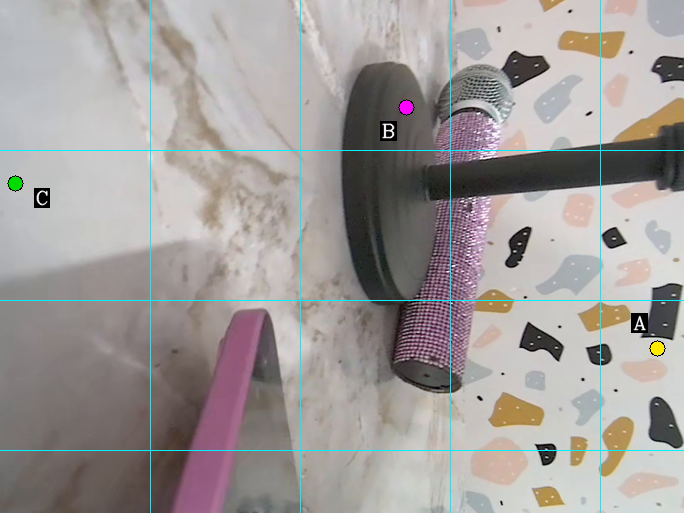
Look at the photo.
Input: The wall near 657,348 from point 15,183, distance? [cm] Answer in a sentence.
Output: Going straight from the wall near 657,348 to point 15,183 covers 60.4 cm.
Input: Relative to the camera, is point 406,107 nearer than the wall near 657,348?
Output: yes
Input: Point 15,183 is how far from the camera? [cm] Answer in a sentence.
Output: From the lens, point 15,183 is about 6.9 cm away.
